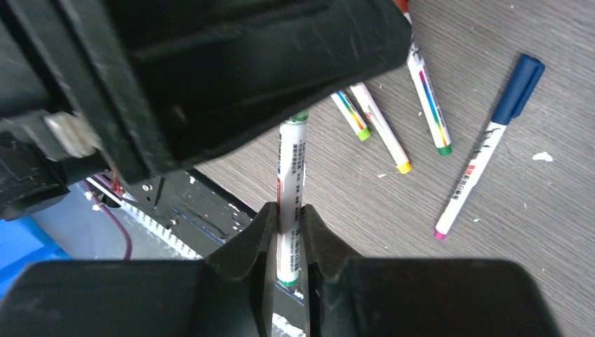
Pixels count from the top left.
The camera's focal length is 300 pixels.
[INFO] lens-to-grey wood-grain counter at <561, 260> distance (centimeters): 22
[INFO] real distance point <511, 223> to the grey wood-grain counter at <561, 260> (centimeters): 4
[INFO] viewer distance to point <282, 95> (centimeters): 8
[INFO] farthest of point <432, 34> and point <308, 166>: point <308, 166>
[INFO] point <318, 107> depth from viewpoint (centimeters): 25
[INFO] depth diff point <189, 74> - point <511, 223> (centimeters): -16
